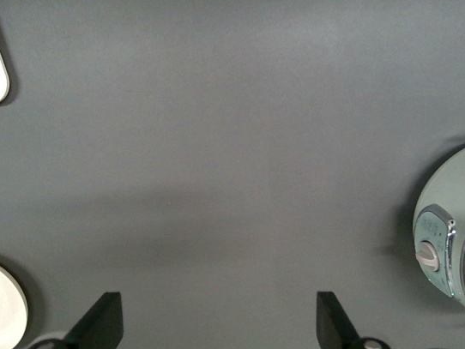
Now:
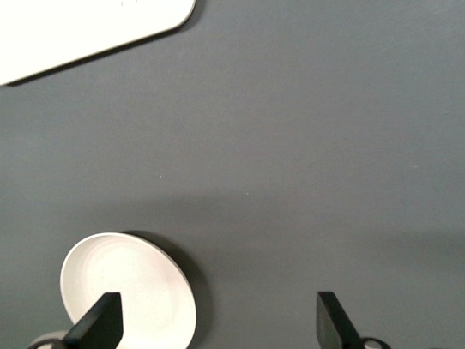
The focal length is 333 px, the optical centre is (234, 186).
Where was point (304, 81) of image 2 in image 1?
[92, 147]
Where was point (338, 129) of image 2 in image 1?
[117, 179]
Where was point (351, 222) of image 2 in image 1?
[134, 240]
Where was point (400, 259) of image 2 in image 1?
[168, 264]
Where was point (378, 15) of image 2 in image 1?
[134, 108]
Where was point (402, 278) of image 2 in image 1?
[171, 276]
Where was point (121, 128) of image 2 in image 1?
out of view
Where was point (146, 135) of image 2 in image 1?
out of view
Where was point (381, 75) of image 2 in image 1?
[140, 145]
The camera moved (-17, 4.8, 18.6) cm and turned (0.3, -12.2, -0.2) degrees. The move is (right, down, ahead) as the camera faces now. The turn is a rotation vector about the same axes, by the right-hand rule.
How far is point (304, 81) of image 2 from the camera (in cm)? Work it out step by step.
Same point in image 1: (92, 147)
Lens distortion: small
With the camera's turn undone = (92, 147) rotated by (-0.3, 12.2, 0.2) degrees = (170, 151)
Disparity in x = 170 − 304 = -134 px
Pixels from centre = 170 − 234 = -64 px
Depth = (focal length × move right − pixels from centre × move ahead) ÷ disparity = (333 × (-17) − (-64) × 18.6) ÷ (-134) = (-5661 − (-1190.4)) ÷ (-134) = -4470.6 ÷ (-134) = 33.4 cm
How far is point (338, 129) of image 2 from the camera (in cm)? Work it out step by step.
Same point in image 1: (117, 179)
Lens distortion: small
With the camera's turn undone = (117, 179) rotated by (-0.3, 12.2, 0.2) degrees = (192, 181)
Disparity in x = 192 − 338 = -146 px
Pixels from centre = 192 − 234 = -42 px
Depth = (focal length × move right − pixels from centre × move ahead) ÷ disparity = (333 × (-17) − (-42) × 18.6) ÷ (-146) = (-5661 − (-781.2)) ÷ (-146) = -4879.8 ÷ (-146) = 33.4 cm
